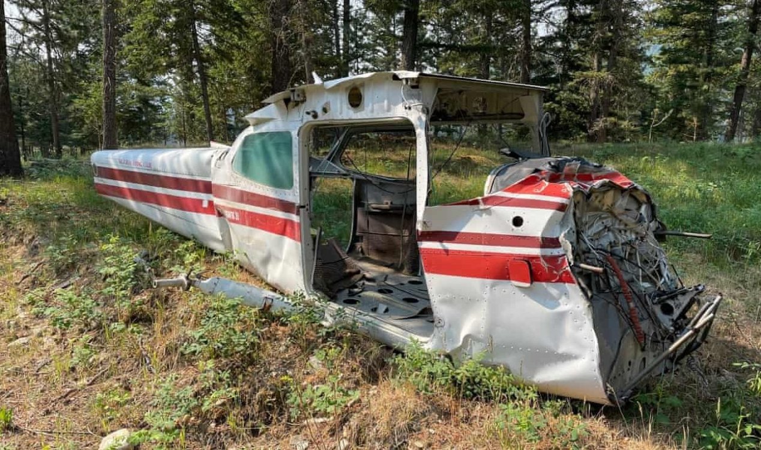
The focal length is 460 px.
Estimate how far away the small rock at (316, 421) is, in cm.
305.9
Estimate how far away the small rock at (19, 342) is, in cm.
410.9
